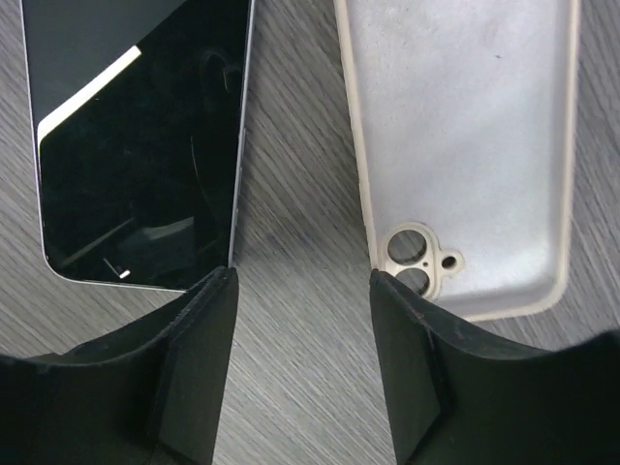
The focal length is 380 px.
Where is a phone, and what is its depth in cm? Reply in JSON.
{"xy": [139, 152], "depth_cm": 13.6}
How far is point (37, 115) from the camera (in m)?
0.132
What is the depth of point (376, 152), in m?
0.149
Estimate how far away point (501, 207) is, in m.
0.159
